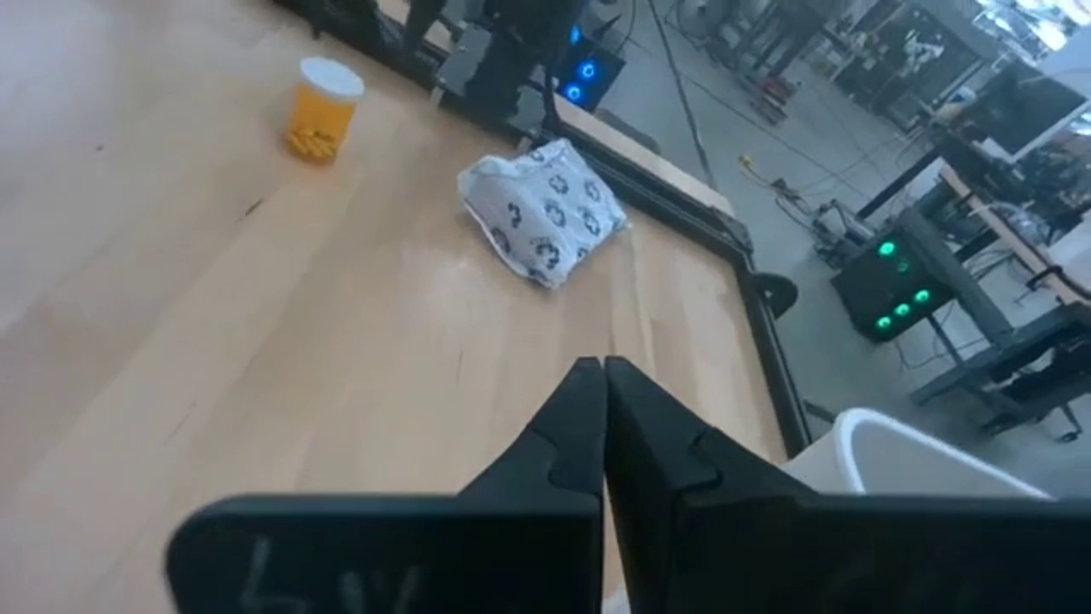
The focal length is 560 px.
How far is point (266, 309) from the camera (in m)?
0.319
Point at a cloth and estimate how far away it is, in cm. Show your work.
Pixel: (539, 202)
Endpoints: (498, 157), (585, 257)
Span in pixels = sqrt((585 - 498)**2 + (257 - 157)**2) = 133 px
Physical span ~ 11.2 cm
Distance = focal length * physical span / span in pixels = 560 * 11.2 / 133 = 47.2 cm
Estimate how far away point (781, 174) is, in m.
4.523
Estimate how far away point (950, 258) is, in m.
3.086
